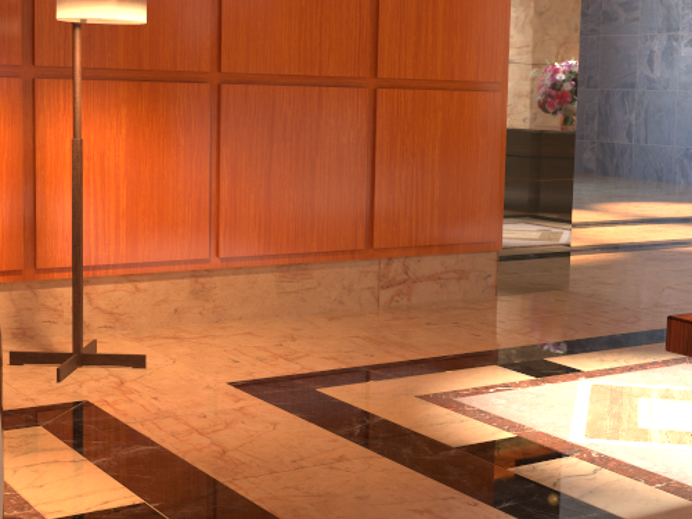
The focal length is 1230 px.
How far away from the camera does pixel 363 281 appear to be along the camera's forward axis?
5.85m

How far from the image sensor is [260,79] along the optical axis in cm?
539

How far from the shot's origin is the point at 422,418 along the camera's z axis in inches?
154

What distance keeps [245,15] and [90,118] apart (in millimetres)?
821

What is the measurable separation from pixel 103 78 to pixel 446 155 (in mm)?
1760

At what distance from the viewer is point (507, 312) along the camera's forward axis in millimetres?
5831

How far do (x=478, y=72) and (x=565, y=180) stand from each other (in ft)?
2.76

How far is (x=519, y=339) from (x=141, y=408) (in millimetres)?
1843

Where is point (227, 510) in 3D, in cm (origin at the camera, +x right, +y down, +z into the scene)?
(-29, 61, 304)

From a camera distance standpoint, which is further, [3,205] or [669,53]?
[669,53]

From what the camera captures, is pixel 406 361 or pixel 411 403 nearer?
pixel 411 403

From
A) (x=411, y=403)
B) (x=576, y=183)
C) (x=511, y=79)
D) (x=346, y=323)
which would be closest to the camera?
(x=411, y=403)

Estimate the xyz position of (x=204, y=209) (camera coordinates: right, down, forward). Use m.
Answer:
(-0.61, -0.21, 5.30)

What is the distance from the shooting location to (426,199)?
5.92m

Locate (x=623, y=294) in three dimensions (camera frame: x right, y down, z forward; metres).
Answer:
(1.47, 0.18, 6.43)

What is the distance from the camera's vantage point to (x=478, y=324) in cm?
550

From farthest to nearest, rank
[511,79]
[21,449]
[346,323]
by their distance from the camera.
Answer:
[511,79] → [346,323] → [21,449]

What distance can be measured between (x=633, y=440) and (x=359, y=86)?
252cm

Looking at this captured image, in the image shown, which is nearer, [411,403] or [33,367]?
[411,403]

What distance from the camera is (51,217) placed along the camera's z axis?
496cm

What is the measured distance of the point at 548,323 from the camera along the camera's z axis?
557 centimetres

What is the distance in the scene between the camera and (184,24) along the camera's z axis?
16.9ft

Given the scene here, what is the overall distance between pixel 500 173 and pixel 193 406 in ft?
8.72
